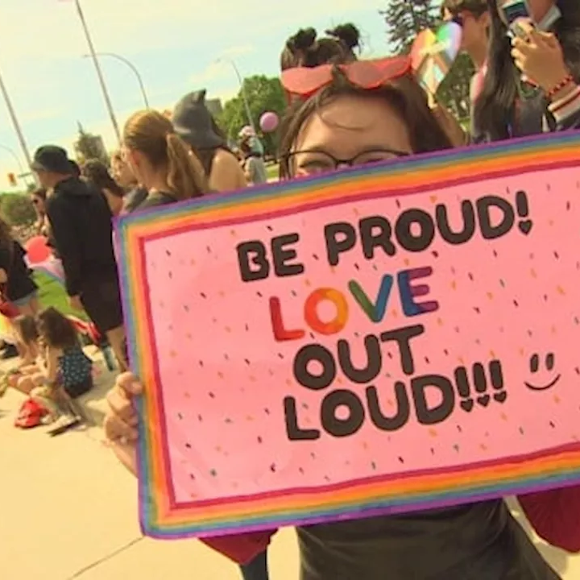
Q: Give the depth of the sunglasses at (x=350, y=72) relative to the camera. Give it in meters. Leave out the unit.
A: 1.34
Q: How far into the scene is the pink protest sign at (x=391, y=338), counting from the camera? Give it in meters. Leave out the unit.
A: 1.28
